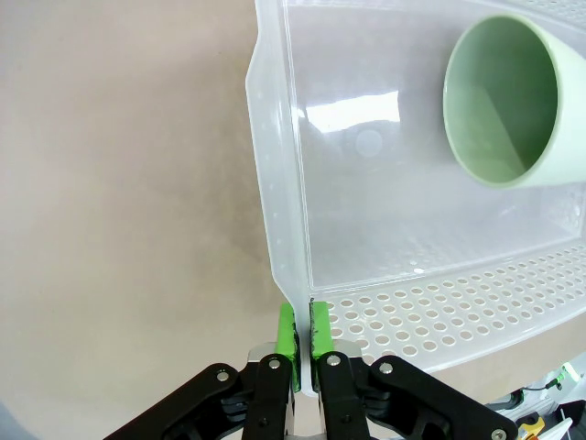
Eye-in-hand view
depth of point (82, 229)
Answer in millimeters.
about 180 millimeters
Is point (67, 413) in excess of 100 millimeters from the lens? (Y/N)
Y
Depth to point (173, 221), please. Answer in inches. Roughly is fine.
about 7 inches
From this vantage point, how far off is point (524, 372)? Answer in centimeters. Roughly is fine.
about 29 centimeters
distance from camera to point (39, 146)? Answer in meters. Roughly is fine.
about 0.16 meters
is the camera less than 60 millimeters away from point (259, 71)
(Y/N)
N
